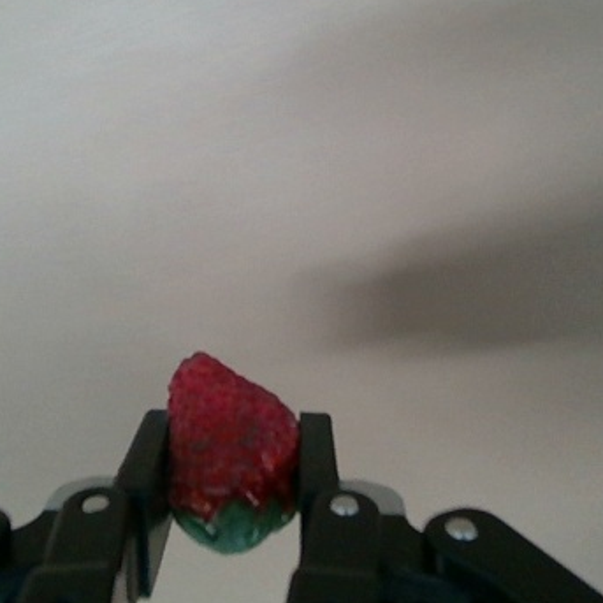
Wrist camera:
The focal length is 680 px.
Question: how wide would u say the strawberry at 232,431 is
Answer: about 25 millimeters

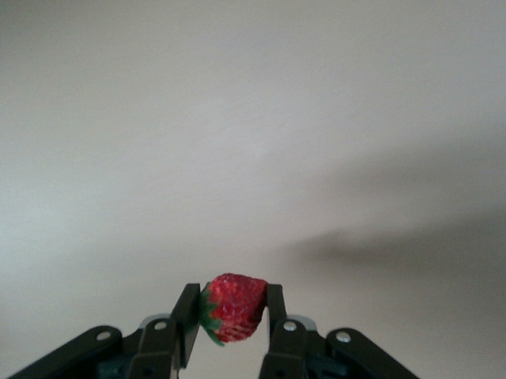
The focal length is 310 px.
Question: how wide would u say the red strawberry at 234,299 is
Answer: about 30 millimeters

